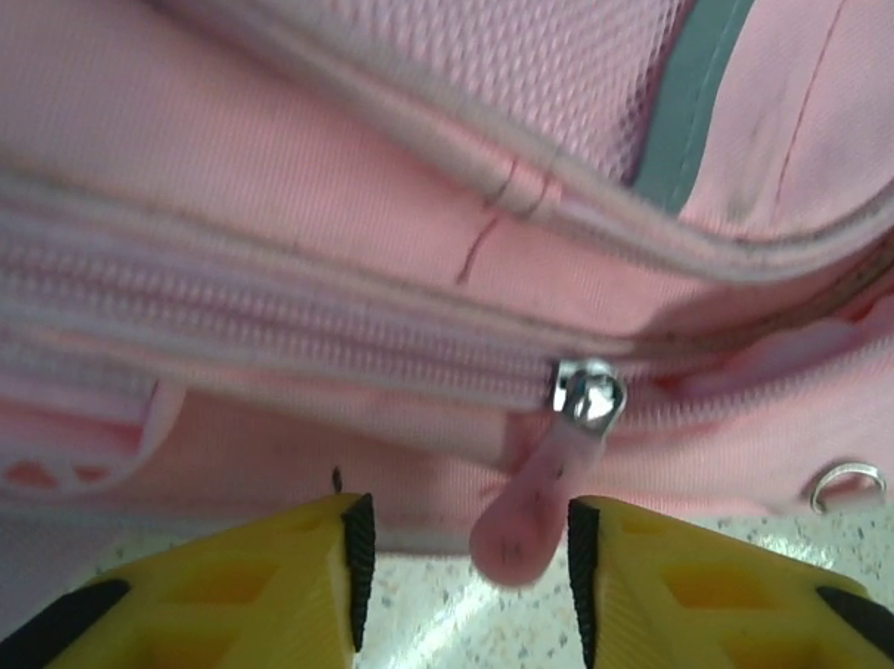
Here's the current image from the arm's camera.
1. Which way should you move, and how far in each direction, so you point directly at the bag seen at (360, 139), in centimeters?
left: 1.5, up: 5.9
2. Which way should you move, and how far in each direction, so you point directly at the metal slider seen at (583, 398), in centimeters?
right: 1.8, up: 1.8
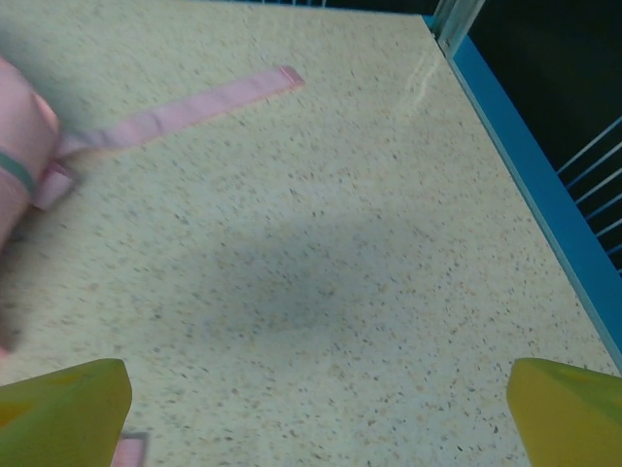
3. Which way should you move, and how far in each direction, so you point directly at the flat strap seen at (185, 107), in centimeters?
left: 11.0, up: 2.9
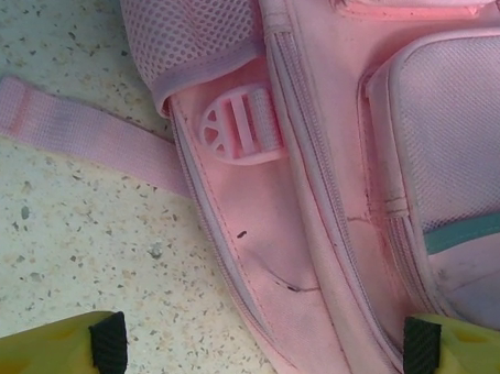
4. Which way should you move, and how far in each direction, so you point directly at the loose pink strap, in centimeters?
left: 9.0, up: 0.5
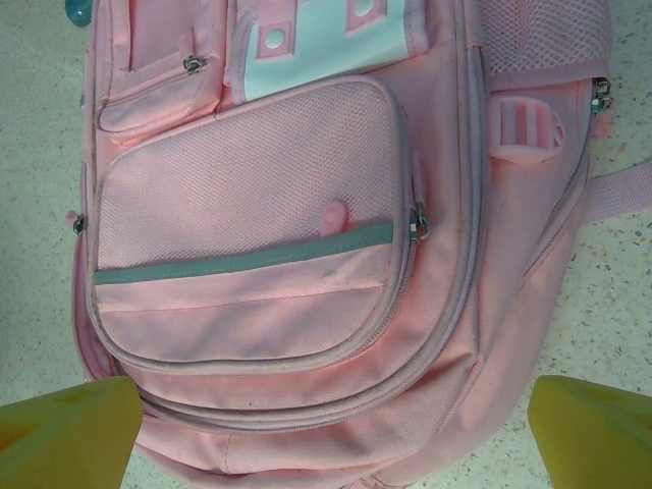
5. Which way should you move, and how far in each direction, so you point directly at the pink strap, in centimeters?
right: 17.0, up: 0.1
